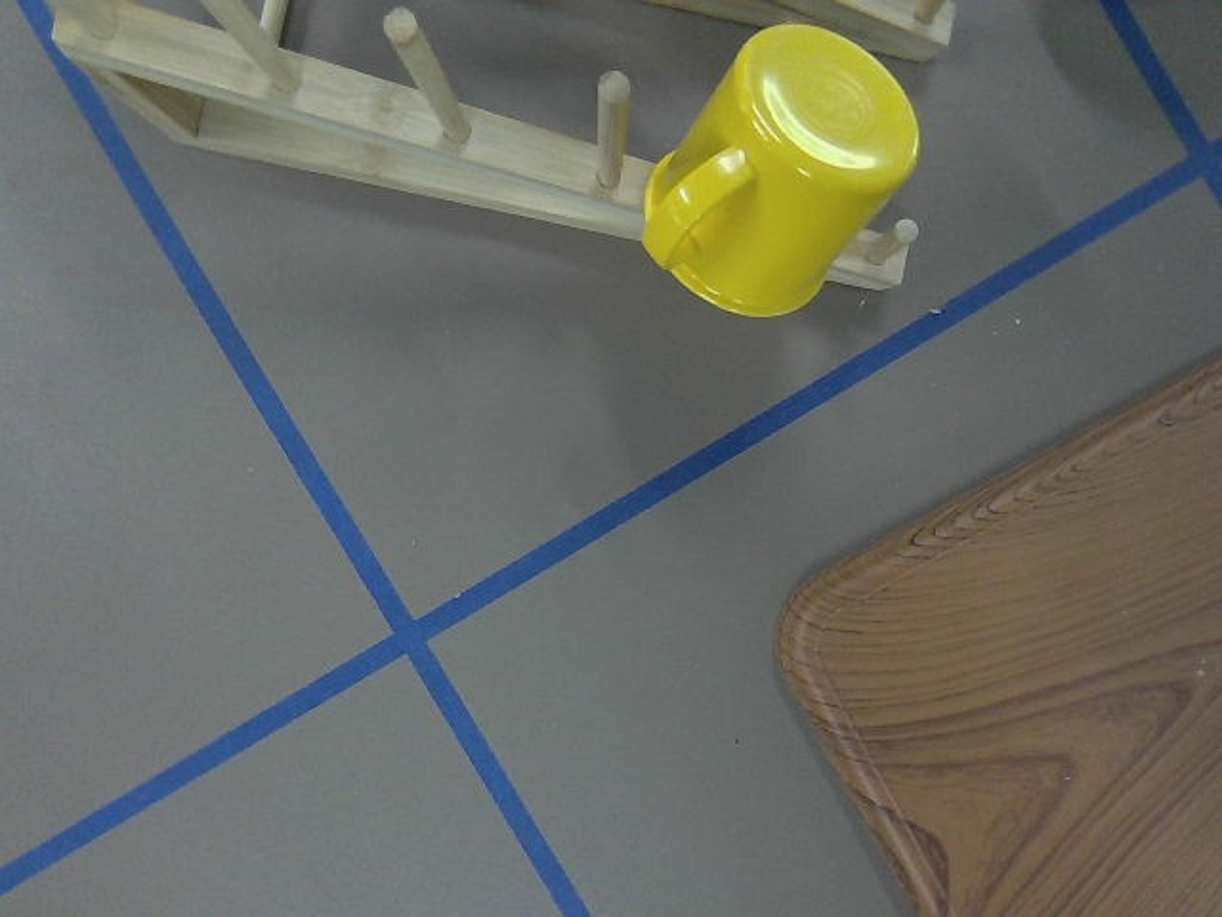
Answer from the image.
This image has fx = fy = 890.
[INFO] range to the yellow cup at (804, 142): 10 in
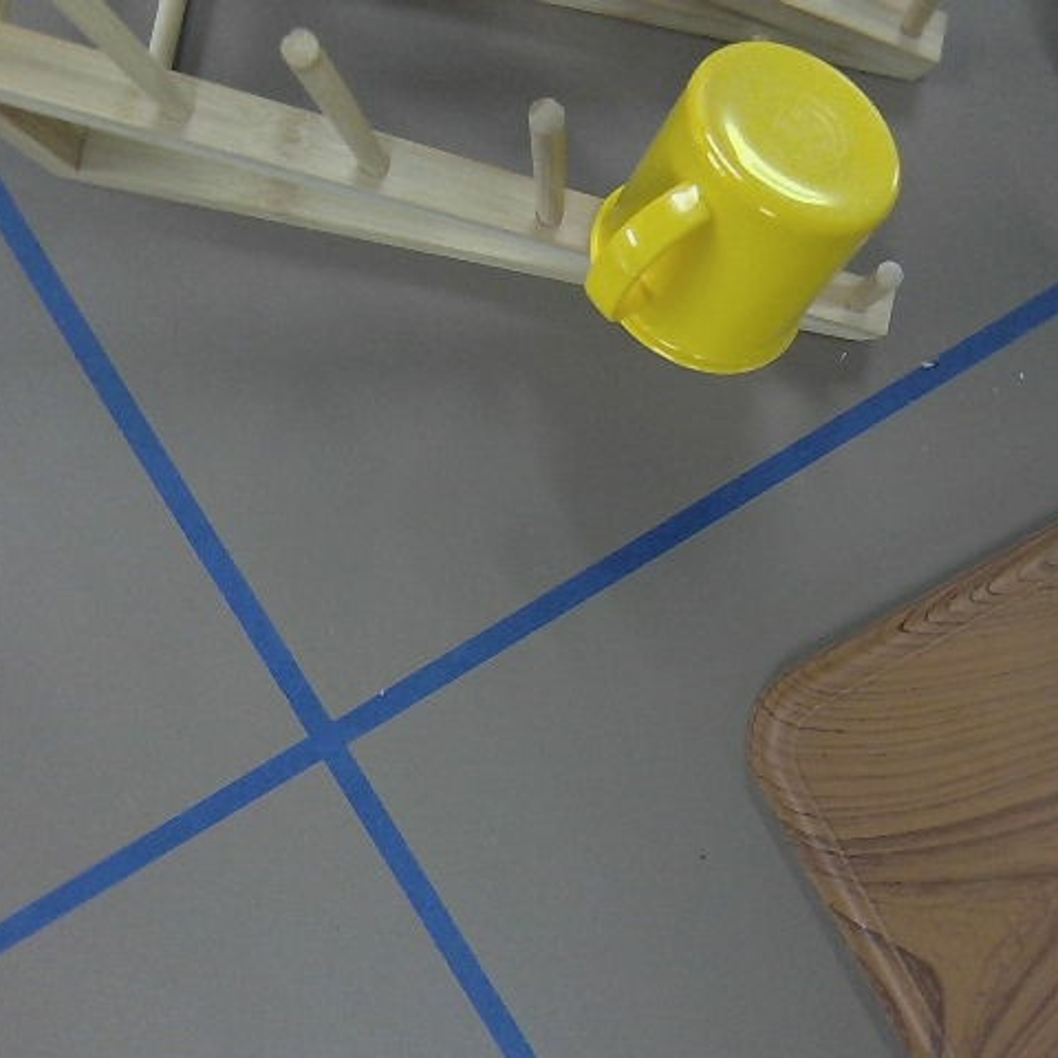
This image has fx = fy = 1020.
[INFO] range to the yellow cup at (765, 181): 11 in
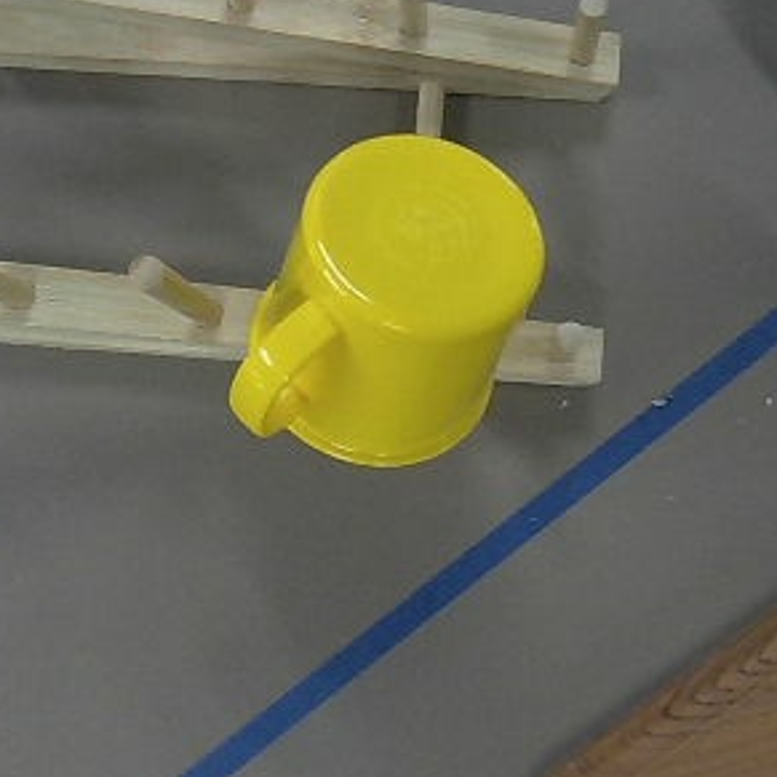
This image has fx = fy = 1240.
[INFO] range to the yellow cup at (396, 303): 12 in
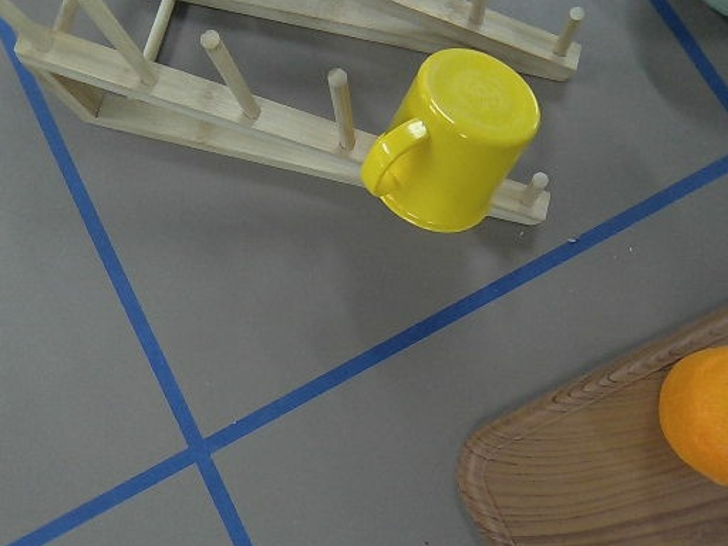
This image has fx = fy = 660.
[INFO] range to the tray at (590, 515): 15 in
